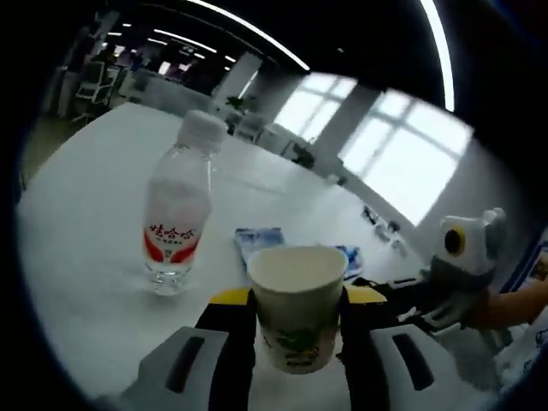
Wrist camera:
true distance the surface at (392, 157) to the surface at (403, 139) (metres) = 0.4
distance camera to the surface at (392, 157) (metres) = 2.3
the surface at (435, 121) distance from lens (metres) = 1.8
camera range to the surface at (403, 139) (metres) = 2.2
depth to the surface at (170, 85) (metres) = 0.6
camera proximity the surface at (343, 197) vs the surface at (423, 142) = surface at (343, 197)
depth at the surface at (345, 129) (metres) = 2.8
